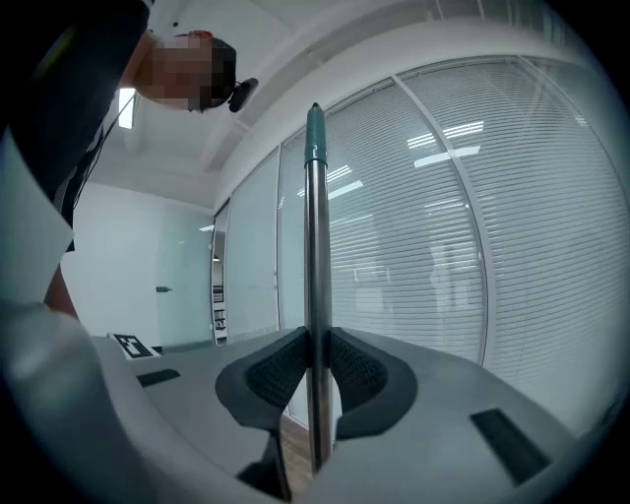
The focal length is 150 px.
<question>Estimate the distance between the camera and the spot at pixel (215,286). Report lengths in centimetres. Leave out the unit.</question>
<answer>207</answer>
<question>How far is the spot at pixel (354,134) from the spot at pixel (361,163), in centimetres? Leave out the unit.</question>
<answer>23</answer>
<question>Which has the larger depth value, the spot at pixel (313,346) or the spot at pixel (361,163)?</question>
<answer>spot at pixel (361,163)</answer>
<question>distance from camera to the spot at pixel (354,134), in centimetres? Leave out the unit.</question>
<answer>70</answer>
